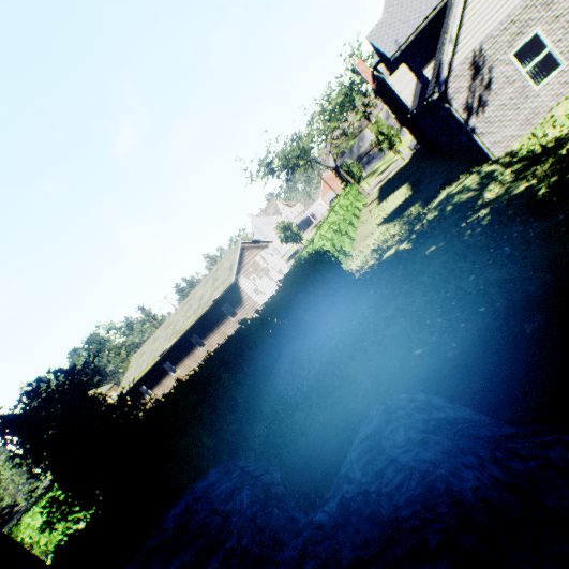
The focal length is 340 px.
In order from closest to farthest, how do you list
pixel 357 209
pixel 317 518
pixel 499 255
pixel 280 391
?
pixel 317 518 < pixel 499 255 < pixel 280 391 < pixel 357 209

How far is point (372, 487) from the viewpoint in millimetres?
1800

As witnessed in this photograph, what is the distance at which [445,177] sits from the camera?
681 inches

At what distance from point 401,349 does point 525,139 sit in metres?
9.07

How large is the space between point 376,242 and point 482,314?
12263 mm

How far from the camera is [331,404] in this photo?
836 centimetres

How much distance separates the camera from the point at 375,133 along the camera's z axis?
47159 millimetres

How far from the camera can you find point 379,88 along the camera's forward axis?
25456 mm

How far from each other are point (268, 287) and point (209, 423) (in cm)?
2144

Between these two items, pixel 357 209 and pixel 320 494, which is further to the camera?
pixel 357 209

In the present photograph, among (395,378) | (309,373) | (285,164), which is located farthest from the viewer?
(285,164)

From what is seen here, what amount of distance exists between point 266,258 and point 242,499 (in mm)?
32579

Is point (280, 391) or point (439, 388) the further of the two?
point (280, 391)

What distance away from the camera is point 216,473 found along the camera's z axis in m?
4.20

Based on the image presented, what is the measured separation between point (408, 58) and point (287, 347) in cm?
1297

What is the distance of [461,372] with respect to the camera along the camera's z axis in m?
5.71

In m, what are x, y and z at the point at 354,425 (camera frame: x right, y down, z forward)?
(1.43, 2.91, 6.92)

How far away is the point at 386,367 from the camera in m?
7.73

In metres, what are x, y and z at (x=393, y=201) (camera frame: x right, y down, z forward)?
(7.64, -5.72, 23.96)

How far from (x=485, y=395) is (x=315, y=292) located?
875 cm

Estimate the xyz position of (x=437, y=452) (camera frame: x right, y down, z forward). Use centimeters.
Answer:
(79, 86, 172)

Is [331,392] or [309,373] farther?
[309,373]

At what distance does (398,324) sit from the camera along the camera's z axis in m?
8.93
